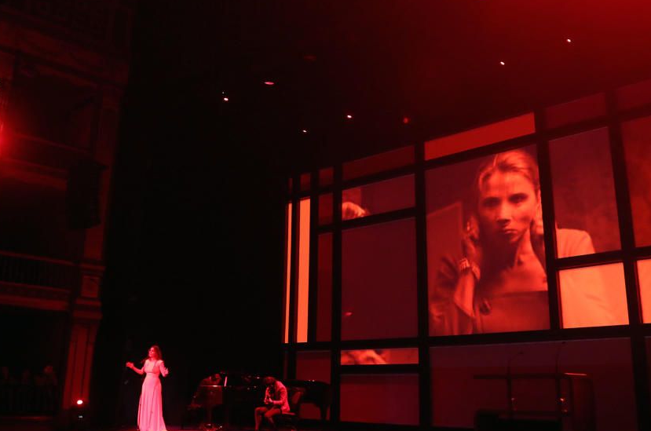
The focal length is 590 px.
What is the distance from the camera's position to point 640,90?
785 centimetres

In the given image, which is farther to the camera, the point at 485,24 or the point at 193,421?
the point at 193,421

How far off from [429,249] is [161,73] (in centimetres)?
642

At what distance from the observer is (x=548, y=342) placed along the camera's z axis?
7900mm

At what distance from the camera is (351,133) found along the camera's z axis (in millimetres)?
10700

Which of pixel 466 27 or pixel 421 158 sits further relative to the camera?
pixel 421 158

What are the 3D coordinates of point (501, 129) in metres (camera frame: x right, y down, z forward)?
(2.73, -1.34, 9.10)

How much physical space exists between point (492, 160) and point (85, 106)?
7933 mm

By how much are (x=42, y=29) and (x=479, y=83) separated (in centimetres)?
799

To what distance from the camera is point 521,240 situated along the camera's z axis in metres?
8.35

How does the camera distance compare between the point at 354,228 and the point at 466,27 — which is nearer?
the point at 466,27

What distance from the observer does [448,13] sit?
314 inches

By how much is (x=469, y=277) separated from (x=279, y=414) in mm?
3440

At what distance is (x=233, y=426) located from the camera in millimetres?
10281

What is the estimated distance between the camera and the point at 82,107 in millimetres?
11844

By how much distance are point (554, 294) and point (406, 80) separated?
394cm

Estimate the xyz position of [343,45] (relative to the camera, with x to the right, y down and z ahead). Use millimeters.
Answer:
(276, -2571, 8954)

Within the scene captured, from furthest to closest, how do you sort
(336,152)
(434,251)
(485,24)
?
(336,152)
(434,251)
(485,24)

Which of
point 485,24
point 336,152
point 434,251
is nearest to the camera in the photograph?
point 485,24

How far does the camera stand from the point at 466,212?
9063 millimetres

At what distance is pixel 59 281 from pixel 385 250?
5.83 meters

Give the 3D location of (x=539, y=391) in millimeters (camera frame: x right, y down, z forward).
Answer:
(2851, 2346, 7774)

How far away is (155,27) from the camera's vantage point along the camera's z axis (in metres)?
11.7
